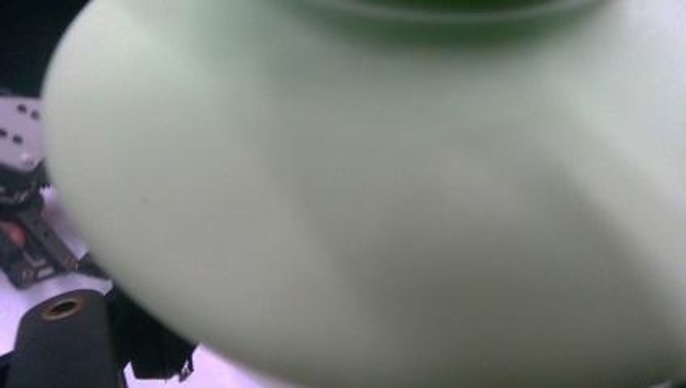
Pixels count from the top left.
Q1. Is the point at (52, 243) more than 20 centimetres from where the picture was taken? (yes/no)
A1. Yes

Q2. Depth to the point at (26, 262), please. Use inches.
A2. About 9.3 inches

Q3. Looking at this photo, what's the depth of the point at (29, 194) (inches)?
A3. About 9.6 inches

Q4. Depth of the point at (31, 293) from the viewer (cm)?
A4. About 27.7 centimetres

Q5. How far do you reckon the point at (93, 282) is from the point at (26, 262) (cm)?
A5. About 4.2 centimetres

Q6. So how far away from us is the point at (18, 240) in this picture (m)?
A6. About 0.235 metres

